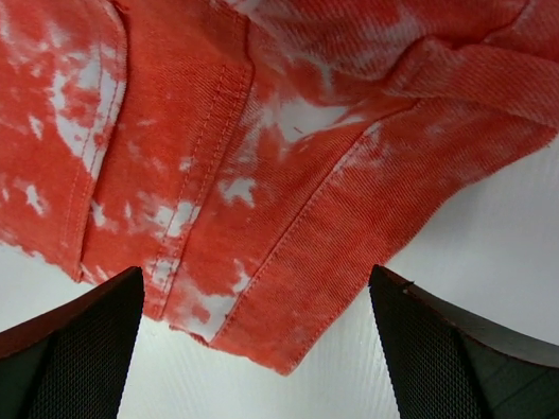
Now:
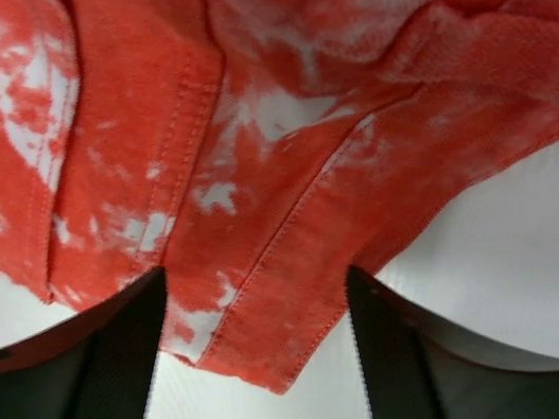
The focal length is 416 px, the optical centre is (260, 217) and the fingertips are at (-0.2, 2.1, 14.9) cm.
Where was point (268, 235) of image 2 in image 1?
[282, 228]
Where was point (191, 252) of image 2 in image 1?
[212, 240]
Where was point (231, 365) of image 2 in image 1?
[241, 346]
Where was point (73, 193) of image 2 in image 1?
[112, 181]
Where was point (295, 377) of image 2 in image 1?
[299, 361]
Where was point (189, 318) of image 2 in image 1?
[205, 301]
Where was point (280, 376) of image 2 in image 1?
[285, 358]
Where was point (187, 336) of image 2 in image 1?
[203, 317]
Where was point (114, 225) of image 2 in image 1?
[146, 211]
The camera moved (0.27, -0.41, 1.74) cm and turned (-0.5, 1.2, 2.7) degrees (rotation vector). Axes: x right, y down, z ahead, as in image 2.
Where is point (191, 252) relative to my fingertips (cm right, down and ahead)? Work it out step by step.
Same point in image 1: (212, 240)
Lens distortion: small
Corrected for the turn = (212, 240) rotated by (0.5, -1.2, -2.7) degrees = (204, 239)
Disparity in x = 204 - 191 = 13 px
Pixels from centre = 204 - 260 = -56 px
Depth = (focal length · move right - pixels from centre · move ahead) / disparity = (416 · 0.27 - (-56) · 1.74) / 13 = (112.32 - (-97.44)) / 13 = 209.76 / 13 = 16.1 cm
Right of the camera = (x - centre x) · depth / focal length = (191 - 260) · 16.1 / 416 = -2.7 cm
Down from the camera = (y - centre y) · depth / focal length = (252 - 217) · 16.1 / 416 = 1.4 cm
From the fingertips = (right, down, depth) - fingertips = (-2.7, 1.4, 16.1) - (-0.2, 2.1, 14.9) = (-2.5, -0.7, 1.2) cm
If I closed now, would that point be between the fingertips? maybe
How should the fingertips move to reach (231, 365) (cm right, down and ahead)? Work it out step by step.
Same point in image 1: (241, 346)
Lens distortion: small
Corrected for the turn = (241, 346) rotated by (0.5, -1.2, -2.7) degrees = (238, 343)
Disparity in y = 343 - 365 = -22 px
Pixels from centre = 343 - 217 = 126 px
Depth = (focal length · move down - pixels from centre · move ahead) / disparity = (416 · (-0.41) - 126 · 1.74) / (-22) = (-170.56 - 219.24) / (-22) = -389.8 / (-22) = 17.7 cm
Right of the camera = (x - centre x) · depth / focal length = (231 - 260) · 17.7 / 416 = -1.2 cm
Down from the camera = (y - centre y) · depth / focal length = (365 - 217) · 17.7 / 416 = 6.3 cm
From the fingertips = (right, down, depth) - fingertips = (-1.2, 6.3, 17.7) - (-0.2, 2.1, 14.9) = (-1.0, 4.2, 2.8) cm
If I closed now, would that point be between the fingertips? no
